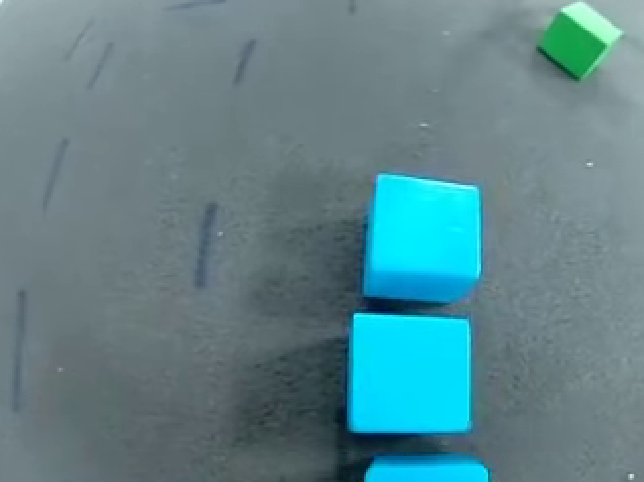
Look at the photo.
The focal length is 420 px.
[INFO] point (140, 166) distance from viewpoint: 6.2 in.
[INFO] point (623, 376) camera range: 4.7 in.
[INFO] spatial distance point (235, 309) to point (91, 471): 3.1 in.
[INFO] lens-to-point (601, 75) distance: 7.3 in.
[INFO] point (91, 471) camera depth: 4.5 in.
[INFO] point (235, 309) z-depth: 5.3 in.
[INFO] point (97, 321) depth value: 5.3 in.
